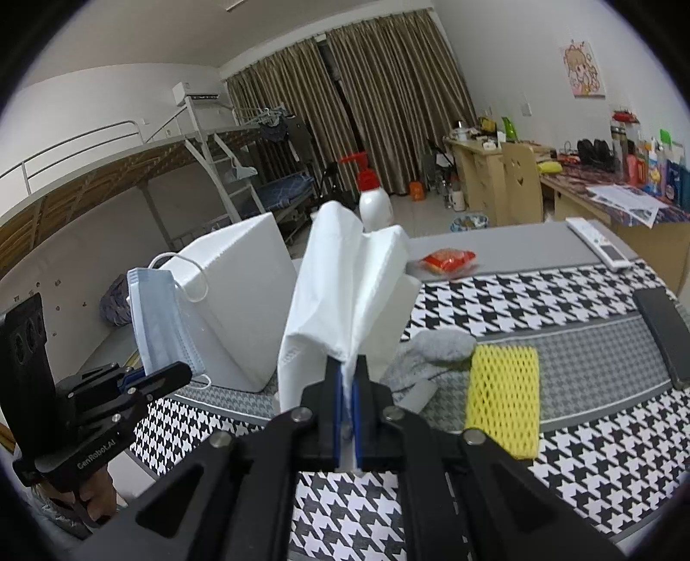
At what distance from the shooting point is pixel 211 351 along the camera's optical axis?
0.260 metres

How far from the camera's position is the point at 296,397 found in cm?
12.3

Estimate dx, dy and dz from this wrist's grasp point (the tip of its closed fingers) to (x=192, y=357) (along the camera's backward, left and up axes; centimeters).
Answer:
(-4.5, 11.8, -1.3)

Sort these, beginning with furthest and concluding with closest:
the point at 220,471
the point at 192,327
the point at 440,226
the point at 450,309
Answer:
the point at 440,226 > the point at 450,309 > the point at 192,327 > the point at 220,471

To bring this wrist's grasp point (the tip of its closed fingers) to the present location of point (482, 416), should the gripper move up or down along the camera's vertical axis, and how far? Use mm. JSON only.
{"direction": "down", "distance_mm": 62}

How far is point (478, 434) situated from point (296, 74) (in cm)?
422.7

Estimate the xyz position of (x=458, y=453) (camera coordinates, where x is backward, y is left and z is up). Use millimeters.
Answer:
(-63, -34, -47)

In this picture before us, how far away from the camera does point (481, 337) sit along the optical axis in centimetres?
26.3

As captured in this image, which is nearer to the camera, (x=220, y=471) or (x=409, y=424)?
(x=220, y=471)

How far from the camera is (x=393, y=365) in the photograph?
25.5 cm

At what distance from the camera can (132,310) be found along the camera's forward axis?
147mm

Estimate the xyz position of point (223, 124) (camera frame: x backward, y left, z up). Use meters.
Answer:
(-3.041, 1.814, 2.515)

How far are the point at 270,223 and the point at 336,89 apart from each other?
12.406ft

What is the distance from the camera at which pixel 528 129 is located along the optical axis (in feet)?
4.678

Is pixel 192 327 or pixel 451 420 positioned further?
pixel 192 327

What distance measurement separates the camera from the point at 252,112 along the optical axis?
3.116 m

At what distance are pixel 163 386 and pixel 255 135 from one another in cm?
355.7

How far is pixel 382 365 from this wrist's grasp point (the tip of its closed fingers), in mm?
25

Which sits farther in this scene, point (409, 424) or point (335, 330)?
point (335, 330)

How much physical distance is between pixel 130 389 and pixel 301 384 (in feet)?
0.402

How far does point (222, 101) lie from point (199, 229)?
2437 millimetres

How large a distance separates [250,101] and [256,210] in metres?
1.989

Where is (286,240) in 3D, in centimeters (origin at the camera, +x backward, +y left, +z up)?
(-299.9, 69.3, 62.2)

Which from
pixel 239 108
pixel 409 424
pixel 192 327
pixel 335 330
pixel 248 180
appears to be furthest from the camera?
pixel 239 108

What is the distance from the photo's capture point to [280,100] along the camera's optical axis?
3.036 metres

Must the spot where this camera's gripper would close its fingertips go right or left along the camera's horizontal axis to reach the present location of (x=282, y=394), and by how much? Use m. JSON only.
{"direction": "left", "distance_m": 0.032}

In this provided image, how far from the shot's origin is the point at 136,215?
187.6 centimetres
